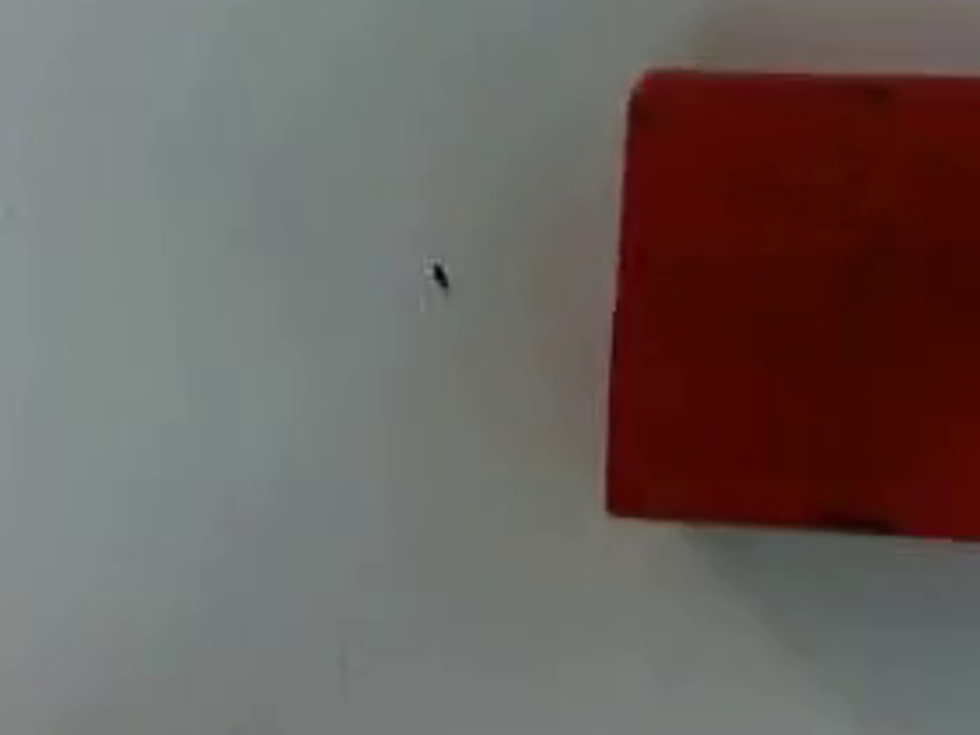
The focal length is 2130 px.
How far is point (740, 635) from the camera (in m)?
0.272
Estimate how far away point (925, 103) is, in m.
0.217
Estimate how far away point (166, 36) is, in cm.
28.8
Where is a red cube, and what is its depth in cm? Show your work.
Position in the image: (852, 246)
Opposite edges: (836, 526), (858, 79)
Apparent span = sqrt((858 - 836)**2 + (526 - 79)**2) = 448 px
Real span ~ 4.6 cm
Depth = focal length * real span / apparent span = 2130 * 4.6 / 448 = 21.9 cm
